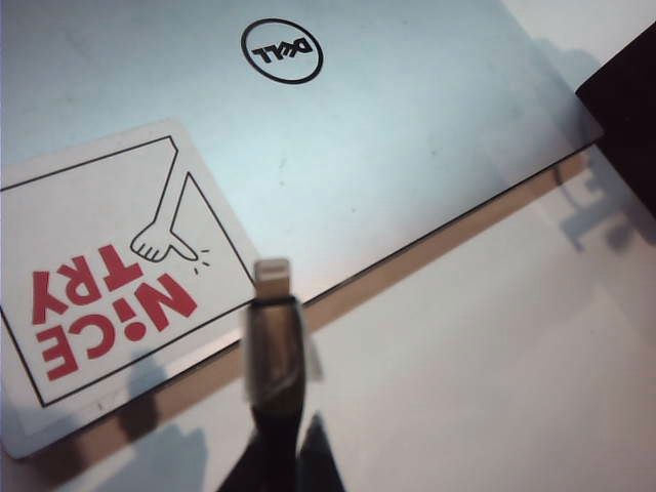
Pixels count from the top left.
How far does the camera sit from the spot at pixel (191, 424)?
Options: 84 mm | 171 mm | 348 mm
171 mm
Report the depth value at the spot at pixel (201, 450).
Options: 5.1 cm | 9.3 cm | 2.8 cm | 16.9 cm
16.9 cm
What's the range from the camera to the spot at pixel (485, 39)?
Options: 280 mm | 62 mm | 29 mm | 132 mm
280 mm
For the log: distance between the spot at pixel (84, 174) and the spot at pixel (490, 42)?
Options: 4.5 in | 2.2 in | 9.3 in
9.3 in
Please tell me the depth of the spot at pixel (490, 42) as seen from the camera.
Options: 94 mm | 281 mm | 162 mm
281 mm
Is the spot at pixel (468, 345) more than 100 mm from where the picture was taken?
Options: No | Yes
Yes
